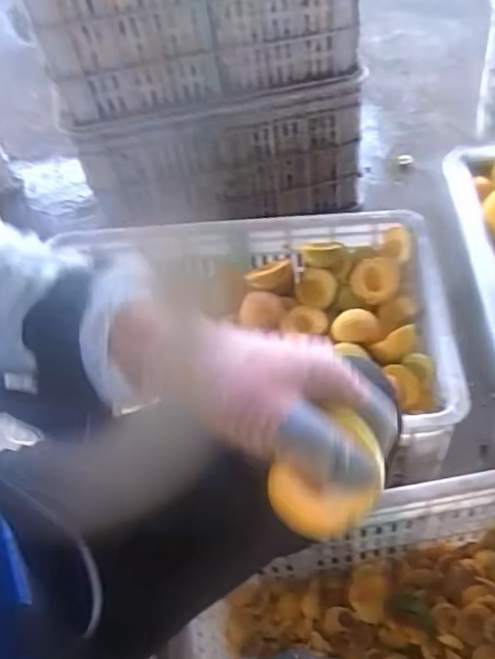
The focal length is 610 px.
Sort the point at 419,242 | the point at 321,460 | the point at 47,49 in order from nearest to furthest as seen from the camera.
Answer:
the point at 321,460 < the point at 419,242 < the point at 47,49

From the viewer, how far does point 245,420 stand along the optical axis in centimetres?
30.2

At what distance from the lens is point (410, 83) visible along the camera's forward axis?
1.664 metres

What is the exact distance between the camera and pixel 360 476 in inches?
11.30

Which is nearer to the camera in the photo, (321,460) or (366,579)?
(321,460)

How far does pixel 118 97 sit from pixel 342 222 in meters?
0.461

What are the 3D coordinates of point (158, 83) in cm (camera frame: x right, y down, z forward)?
(-13.3, -39.3, 111.4)

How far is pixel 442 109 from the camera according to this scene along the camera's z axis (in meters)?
1.561

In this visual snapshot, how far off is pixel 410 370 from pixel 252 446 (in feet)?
1.657

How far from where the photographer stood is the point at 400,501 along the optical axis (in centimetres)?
60.0

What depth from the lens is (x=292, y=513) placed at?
31.1cm

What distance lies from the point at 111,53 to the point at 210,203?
31.9 centimetres

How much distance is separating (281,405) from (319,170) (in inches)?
40.17

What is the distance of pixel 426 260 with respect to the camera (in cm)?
82.9

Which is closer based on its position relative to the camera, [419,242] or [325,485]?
[325,485]

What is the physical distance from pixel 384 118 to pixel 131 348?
4.614ft

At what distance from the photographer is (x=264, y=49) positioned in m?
1.104

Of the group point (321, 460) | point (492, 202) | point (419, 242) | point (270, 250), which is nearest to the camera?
point (321, 460)

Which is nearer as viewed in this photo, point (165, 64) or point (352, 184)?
point (165, 64)

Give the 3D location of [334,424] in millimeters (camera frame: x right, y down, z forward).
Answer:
(44, 48, 294)

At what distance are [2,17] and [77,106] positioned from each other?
1537 mm

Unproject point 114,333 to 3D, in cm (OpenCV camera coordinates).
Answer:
(-6.8, 0.5, 34.4)

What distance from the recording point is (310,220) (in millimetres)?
903
